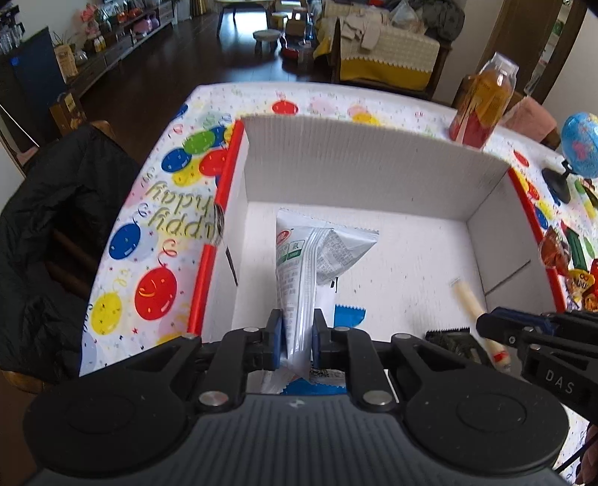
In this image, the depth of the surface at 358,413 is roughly 2.1 in.
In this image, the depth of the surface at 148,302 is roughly 9.2 in.
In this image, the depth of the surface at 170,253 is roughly 10.3 in.
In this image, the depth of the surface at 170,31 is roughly 103.9 in.
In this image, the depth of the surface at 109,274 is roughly 9.5 in.
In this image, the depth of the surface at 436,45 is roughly 52.8 in.
